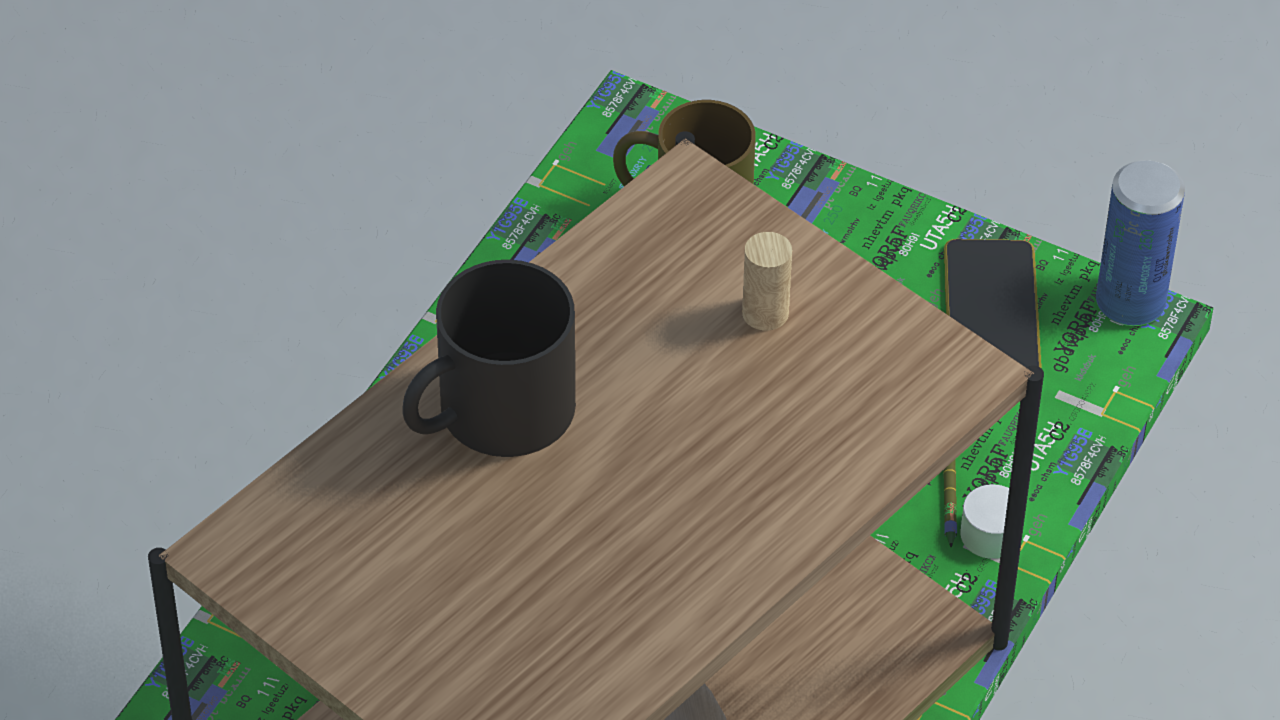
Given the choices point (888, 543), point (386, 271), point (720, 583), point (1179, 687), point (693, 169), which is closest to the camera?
point (720, 583)

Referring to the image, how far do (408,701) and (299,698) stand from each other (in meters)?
0.376

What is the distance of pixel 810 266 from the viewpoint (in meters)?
2.575

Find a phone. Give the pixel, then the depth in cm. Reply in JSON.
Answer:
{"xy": [995, 294], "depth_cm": 294.4}

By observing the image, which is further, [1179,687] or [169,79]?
[169,79]

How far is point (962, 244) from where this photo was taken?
2.976 meters

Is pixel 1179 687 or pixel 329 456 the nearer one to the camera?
pixel 329 456

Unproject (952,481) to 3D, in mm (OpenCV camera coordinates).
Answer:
(227, 88, 2827)

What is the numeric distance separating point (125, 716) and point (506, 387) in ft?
1.497

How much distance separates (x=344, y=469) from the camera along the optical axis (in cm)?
246.3

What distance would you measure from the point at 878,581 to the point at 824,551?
34.0 cm

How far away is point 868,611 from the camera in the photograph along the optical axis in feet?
8.990

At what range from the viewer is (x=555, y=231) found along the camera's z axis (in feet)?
9.820

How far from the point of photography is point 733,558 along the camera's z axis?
2.419 metres

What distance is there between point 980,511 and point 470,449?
47.0cm

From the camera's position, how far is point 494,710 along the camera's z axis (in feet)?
7.691

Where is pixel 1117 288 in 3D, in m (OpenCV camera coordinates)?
(0.357, -0.053, 2.905)

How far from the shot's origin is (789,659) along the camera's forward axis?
8.901 feet
